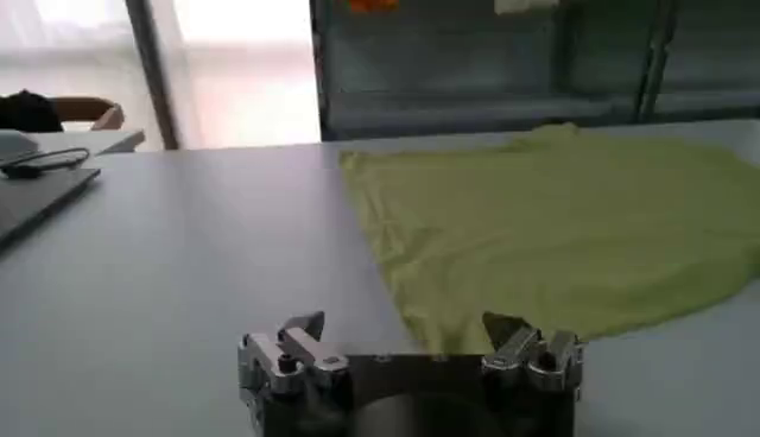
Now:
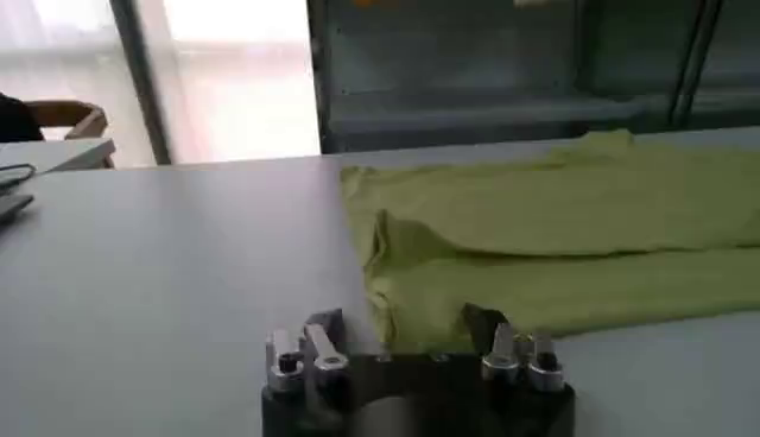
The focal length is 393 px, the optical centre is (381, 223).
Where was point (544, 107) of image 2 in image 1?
[524, 106]
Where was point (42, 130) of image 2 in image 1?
[62, 123]
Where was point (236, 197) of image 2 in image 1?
[258, 172]
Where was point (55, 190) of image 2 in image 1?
[111, 167]
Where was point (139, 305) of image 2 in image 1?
[200, 236]
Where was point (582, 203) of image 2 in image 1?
[523, 177]
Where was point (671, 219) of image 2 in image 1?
[585, 187]
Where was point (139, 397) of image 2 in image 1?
[213, 279]
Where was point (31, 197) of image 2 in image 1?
[98, 170]
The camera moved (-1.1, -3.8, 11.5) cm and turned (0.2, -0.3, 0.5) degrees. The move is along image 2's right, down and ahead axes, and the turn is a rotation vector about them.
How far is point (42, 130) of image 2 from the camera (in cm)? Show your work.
Match in image 1: (62, 123)
Lens distortion: small
Without the rotation = (62, 123) rotated by (-0.2, 0.3, -0.5) degrees = (65, 128)
Parallax in x = 65 - 42 = 23 px
Pixels from centre = 65 - 381 = -316 px
Depth = (focal length * move right - pixels from centre * move ahead) / parallax = (393 * (-1.1) - (-316) * 11.5) / 23 = (-432.3 - (-3634)) / 23 = 3201.7 / 23 = 139.2 cm
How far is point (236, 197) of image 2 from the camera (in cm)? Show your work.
Match in image 1: (258, 172)
Lens distortion: small
Without the rotation = (258, 172) rotated by (-0.2, 0.3, -0.5) degrees = (260, 175)
Parallax in x = 260 - 236 = 24 px
Pixels from centre = 260 - 381 = -121 px
Depth = (focal length * move right - pixels from centre * move ahead) / parallax = (393 * (-1.1) - (-121) * 11.5) / 24 = (-432.3 - (-1391.5)) / 24 = 959.2 / 24 = 40.0 cm
